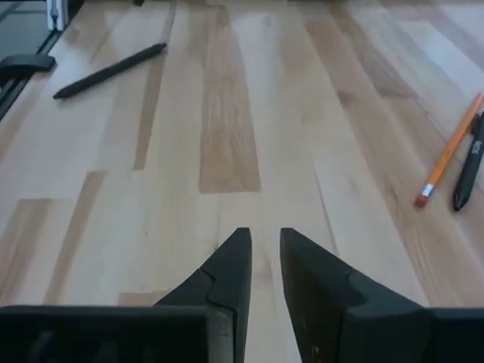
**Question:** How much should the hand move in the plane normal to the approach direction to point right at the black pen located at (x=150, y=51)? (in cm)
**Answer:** To line the gripper up with the black pen located at (x=150, y=51) in its own frame, it should move 10.9 cm to the left and 6.6 cm up.

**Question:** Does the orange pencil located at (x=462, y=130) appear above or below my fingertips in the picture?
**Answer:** The orange pencil located at (x=462, y=130) appears above the fingertips in the picture.

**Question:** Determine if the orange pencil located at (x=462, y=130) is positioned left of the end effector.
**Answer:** no

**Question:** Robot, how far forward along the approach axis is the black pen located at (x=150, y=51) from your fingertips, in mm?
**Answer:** The fingertips would come level with the black pen located at (x=150, y=51) after a forward move of 314 mm.

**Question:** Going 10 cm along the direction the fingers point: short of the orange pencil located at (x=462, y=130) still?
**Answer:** yes

